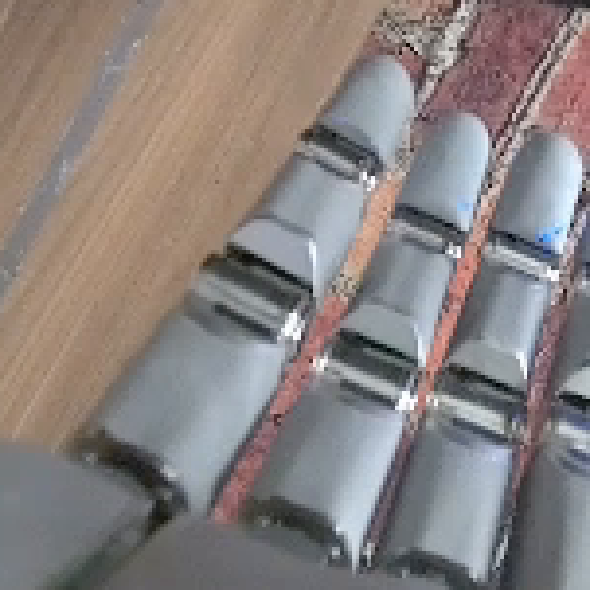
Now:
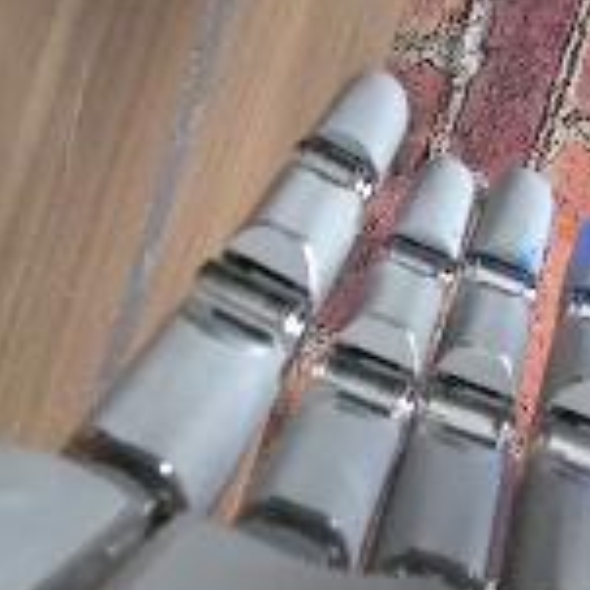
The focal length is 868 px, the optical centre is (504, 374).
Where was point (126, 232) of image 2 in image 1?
[45, 138]
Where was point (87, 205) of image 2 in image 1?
[5, 106]
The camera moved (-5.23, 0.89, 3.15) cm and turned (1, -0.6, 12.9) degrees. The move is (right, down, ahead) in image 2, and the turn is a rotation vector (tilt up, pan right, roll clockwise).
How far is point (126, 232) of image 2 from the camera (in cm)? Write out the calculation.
Match in image 1: (45, 138)
Lens distortion: small, but non-square pixels can throw off triangulation
Depth: about 29.5 cm
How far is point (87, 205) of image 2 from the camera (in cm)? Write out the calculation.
Match in image 1: (5, 106)
Lens distortion: small, but non-square pixels can throw off triangulation
Depth: about 26.6 cm
